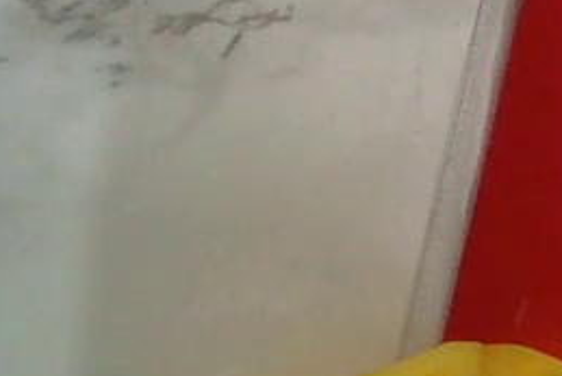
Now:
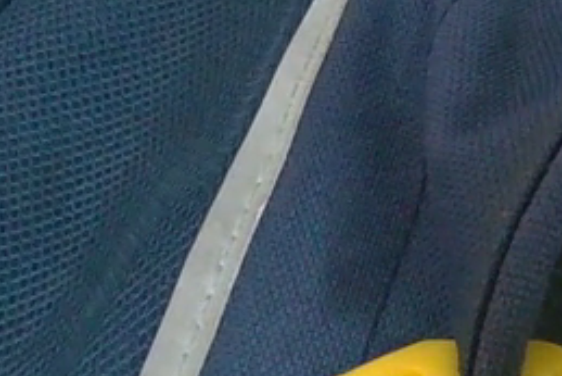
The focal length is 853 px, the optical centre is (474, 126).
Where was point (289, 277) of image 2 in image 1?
out of view
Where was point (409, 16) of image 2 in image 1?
out of view
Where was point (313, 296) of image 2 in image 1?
out of view
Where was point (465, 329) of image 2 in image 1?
moved
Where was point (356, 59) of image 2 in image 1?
out of view
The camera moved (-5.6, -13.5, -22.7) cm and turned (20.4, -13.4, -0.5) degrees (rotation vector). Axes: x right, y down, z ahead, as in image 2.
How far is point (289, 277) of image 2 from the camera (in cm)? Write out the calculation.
In image 1: out of view, so can't triangulate
Depth by eye ≈ 12.5 cm
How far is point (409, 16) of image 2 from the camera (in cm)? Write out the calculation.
In image 1: out of view, so can't triangulate
Depth by eye ≈ 13.0 cm
